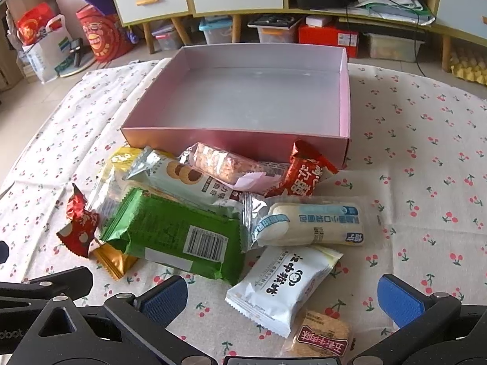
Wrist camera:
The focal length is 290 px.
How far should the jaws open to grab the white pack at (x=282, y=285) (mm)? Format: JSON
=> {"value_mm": 51}
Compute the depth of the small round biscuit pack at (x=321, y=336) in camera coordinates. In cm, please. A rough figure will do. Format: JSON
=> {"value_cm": 19}
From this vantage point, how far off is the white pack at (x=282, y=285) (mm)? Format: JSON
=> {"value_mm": 218}
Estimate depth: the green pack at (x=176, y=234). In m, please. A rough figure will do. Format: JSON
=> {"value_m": 0.21}
